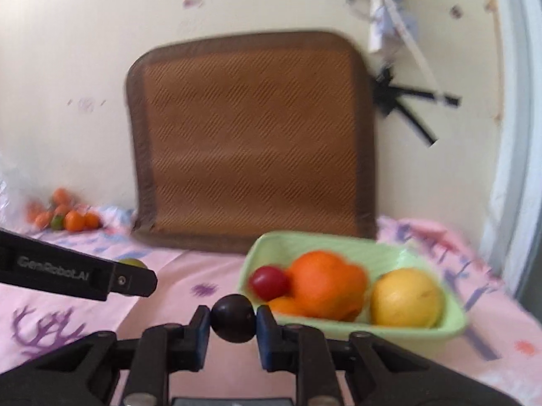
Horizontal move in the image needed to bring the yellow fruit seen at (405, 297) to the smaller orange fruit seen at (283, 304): left.
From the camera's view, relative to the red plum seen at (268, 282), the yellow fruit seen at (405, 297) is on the right.
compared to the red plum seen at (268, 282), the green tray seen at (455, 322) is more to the right in this shot.
